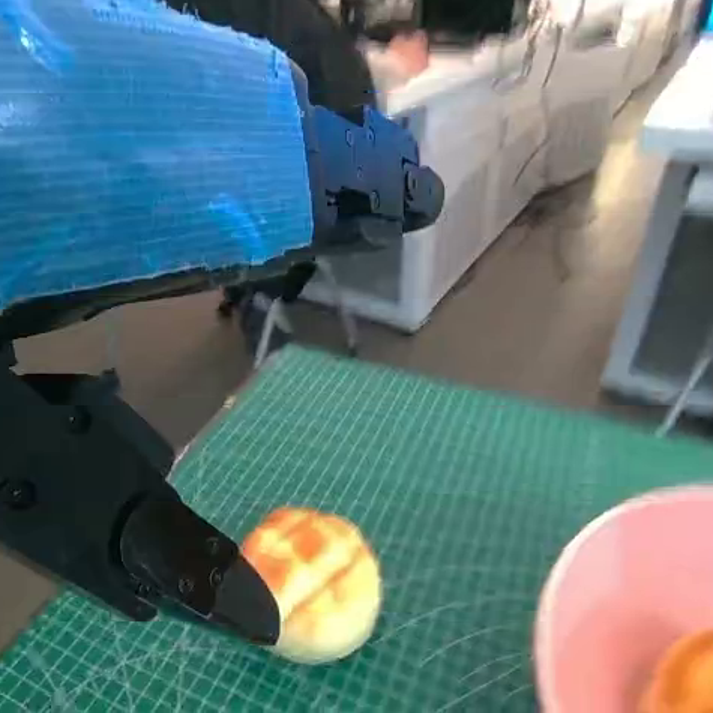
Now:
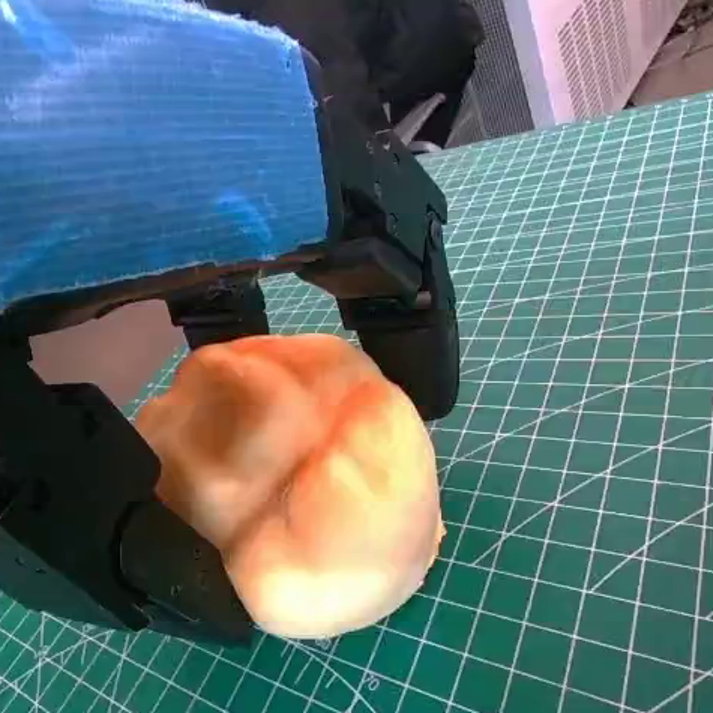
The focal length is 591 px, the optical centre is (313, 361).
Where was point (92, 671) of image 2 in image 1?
[162, 671]
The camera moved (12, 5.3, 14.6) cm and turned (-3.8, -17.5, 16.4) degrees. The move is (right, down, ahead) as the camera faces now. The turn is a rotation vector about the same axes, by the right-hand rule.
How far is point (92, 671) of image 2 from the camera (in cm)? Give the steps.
Same point in image 1: (162, 671)
Lens distortion: small
Corrected for the turn = (162, 671) rotated by (3.8, 17.5, -16.4) degrees = (429, 624)
Parallax in x = 429 - 92 = 337 px
Pixels from centre = 429 - 313 = 116 px
Depth = (focal length × move right - pixels from centre × move ahead) / parallax = (591 × 12 - 116 × 14.6) / 337 = (7092 - 1693.6) / 337 = 5398.4 / 337 = 16.0 cm
